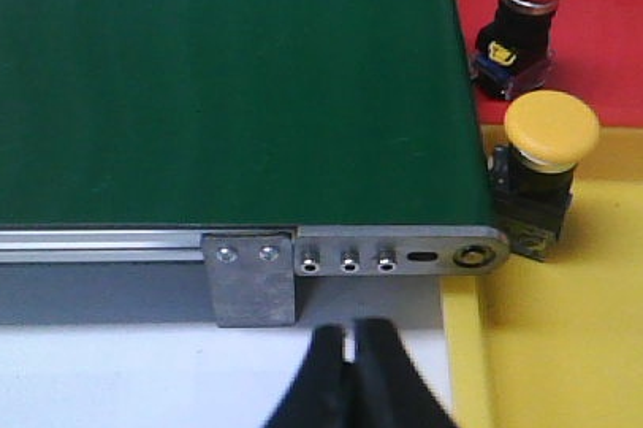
the yellow cap at x=553, y=129, width
1) 0.035 m 2) 0.019 m
1)
